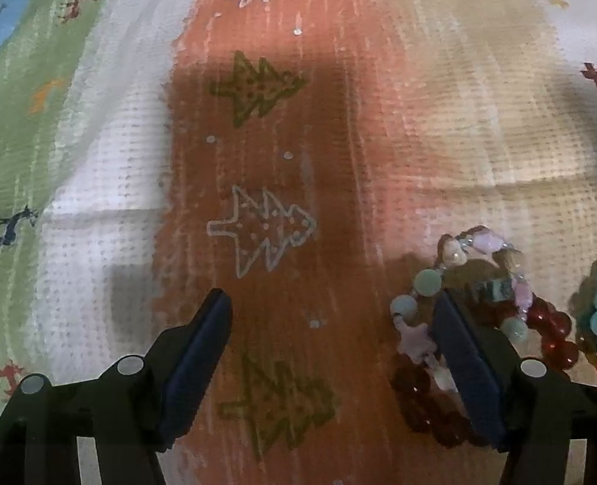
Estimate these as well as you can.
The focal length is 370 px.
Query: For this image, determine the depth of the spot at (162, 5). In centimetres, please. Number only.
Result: 17.2
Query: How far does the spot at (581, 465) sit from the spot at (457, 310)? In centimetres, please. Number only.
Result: 11.6
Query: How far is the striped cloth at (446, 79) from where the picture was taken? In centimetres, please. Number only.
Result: 14.9
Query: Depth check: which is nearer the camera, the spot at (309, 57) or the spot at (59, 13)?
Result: spot at (309, 57)
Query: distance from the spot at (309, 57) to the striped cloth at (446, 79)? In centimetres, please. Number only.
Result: 6.6
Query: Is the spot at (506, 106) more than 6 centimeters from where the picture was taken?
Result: yes
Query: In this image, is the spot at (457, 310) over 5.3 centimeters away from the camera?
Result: yes
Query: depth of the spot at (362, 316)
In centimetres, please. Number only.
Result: 13.0
